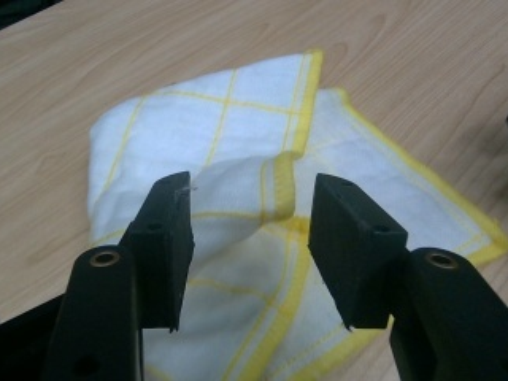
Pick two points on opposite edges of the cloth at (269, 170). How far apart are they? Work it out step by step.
Actual span ≈ 15.0 cm
Opposite edges: (228, 70), (347, 356)
Span in the image = √((347 - 228)² + (356 - 70)²) = 310 px
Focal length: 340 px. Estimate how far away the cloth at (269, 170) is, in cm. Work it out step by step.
Distance = focal length × actual span / span in the image = 340 × 15.0 / 310 = 16.5 cm
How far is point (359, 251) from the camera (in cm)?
7.5
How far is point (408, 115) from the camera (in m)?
0.21
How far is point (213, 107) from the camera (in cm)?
18.2
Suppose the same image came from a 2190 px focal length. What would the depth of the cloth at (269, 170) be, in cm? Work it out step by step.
Distance = focal length × actual span / span in the image = 2190 × 15.0 / 310 = 106.0 cm
